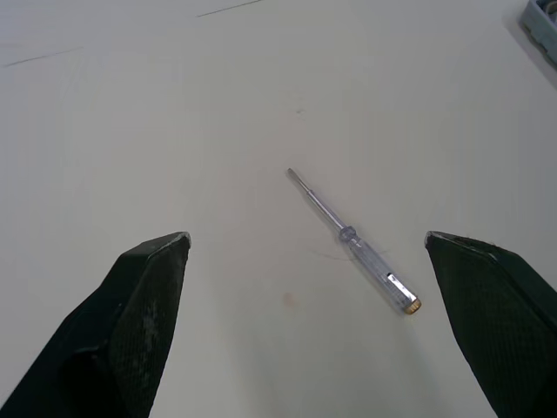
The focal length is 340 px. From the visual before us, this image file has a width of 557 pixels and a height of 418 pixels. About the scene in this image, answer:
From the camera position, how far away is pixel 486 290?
0.073m

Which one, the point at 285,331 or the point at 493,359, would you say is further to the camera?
the point at 285,331

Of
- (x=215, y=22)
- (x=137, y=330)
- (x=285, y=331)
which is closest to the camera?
(x=137, y=330)

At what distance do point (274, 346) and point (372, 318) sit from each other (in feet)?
0.205

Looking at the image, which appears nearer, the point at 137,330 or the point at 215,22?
the point at 137,330

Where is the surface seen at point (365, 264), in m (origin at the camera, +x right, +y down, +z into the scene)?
(0.057, 0.036, 0.229)

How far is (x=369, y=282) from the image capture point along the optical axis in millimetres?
224

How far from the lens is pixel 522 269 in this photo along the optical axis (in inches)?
2.69

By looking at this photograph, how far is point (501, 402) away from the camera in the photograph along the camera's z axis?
0.068m

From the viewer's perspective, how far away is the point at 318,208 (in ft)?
0.803

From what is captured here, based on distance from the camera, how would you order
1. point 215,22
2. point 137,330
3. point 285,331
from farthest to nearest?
point 215,22 > point 285,331 > point 137,330

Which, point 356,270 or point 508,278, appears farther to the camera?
point 356,270

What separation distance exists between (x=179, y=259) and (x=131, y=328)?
0.105ft

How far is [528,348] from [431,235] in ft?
0.138

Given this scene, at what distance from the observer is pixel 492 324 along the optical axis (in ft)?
0.235

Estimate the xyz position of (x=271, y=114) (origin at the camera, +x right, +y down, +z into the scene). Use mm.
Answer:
(-7, -78, 279)

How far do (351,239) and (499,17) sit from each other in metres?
0.273

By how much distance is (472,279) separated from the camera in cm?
7.9

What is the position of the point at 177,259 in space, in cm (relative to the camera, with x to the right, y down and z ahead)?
(-2.7, 1.3, 9.1)

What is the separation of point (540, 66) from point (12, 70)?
1.545ft

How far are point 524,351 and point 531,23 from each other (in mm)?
371

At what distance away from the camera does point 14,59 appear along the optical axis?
30.7cm

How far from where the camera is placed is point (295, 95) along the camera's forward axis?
287 millimetres
